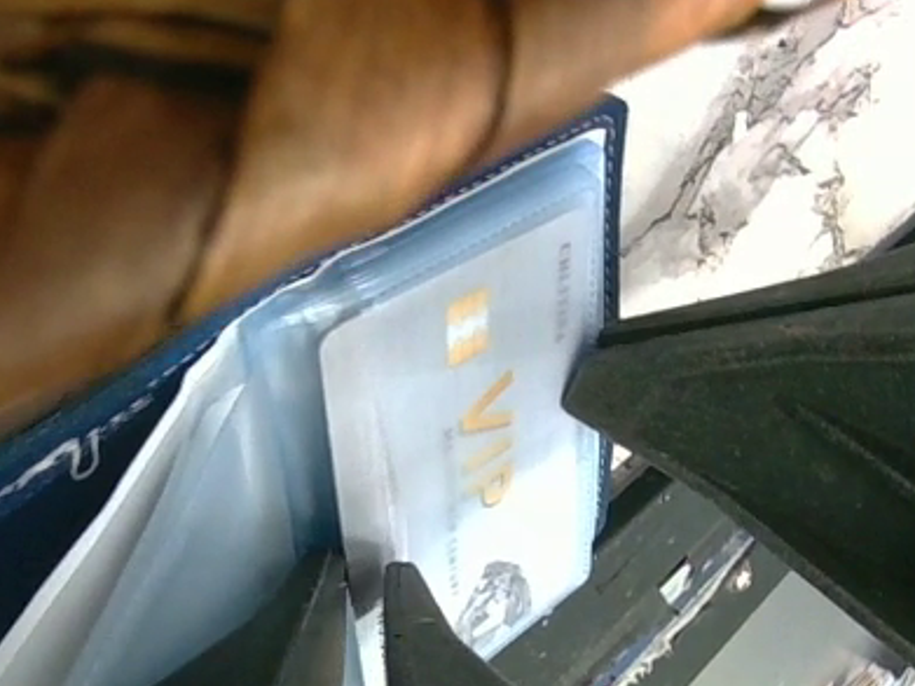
**Question:** Robot, how far forward along the gripper's pointing direction is the pale credit card from your fingertips in mm?
**Answer:** 15 mm

**Question:** Should the end effector go left or right so it's aligned with the pale credit card?
**Answer:** right

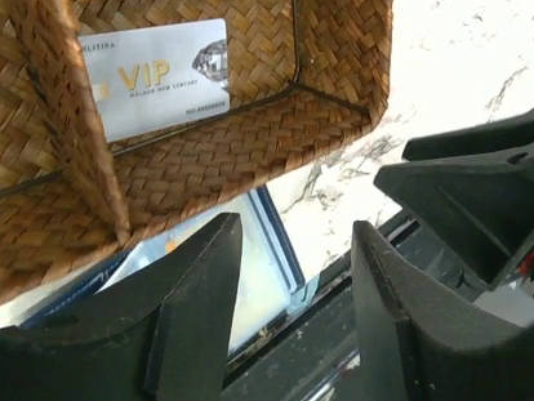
**Question:** Robot, how far forward along the gripper's pointing direction is the pale credit card from your fingertips in mm?
**Answer:** 122 mm

**Question:** Should the end effector go left or right so it's aligned with the pale credit card?
**Answer:** left

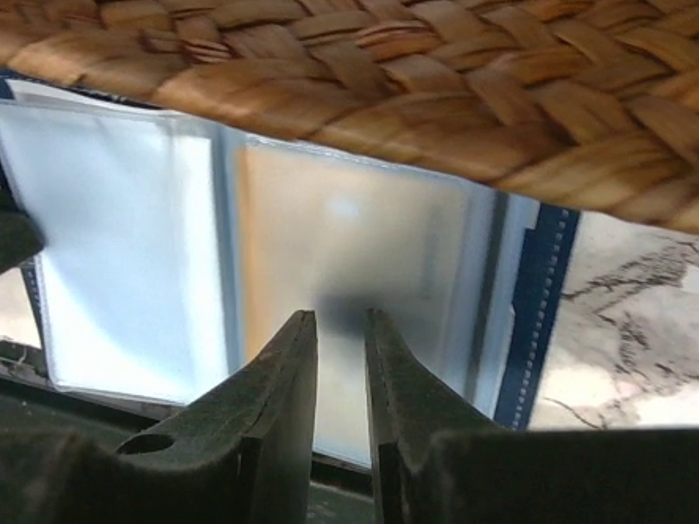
**Question:** Should the end effector go left or right so it's aligned with the wicker tray at (561, 76)?
**Answer:** right

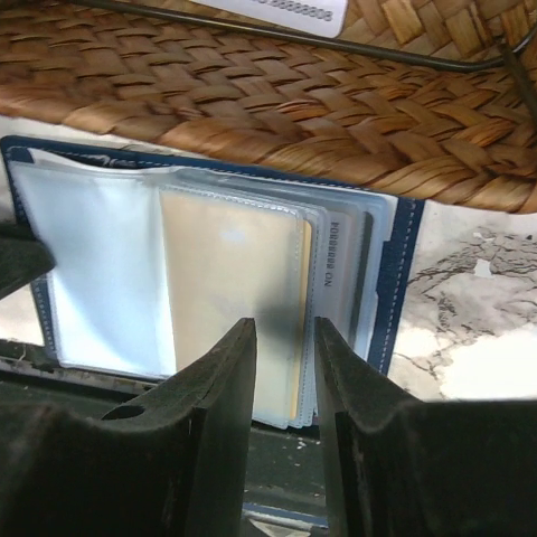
**Question:** Should the end effector go left or right so it's aligned with the wicker tray at (384, 125)?
**Answer:** right

